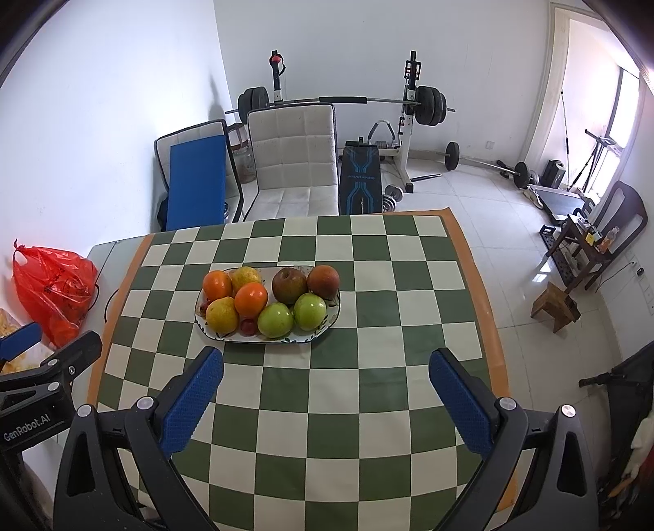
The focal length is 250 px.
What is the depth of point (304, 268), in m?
0.483
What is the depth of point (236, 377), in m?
0.390
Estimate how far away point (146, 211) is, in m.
0.958
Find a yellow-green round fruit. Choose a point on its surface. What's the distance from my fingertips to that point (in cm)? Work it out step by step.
Where the fingertips would meet: at (327, 346), depth: about 12.9 cm
Yellow-green round fruit: at (221, 317), depth: about 38.8 cm
Forward = object depth - fingertip depth = 38.8 - 12.9 = 25.9 cm
Right of the fingertips: about -17.2 cm
Down from the fingertips: about 3.0 cm
Distance = sqrt(forward^2 + right^2 + down^2) = sqrt(25.9^2 + (-17.2)^2 + 3.0^2) = 31.2 cm
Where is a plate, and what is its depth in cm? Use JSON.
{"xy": [296, 336], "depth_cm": 41.3}
